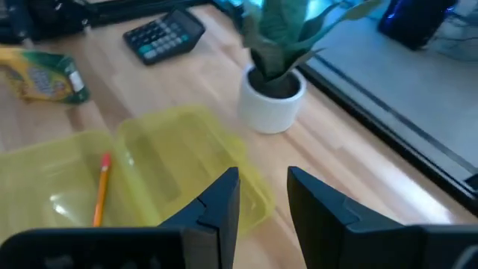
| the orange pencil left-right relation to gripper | left |
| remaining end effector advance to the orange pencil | 0.201 m |
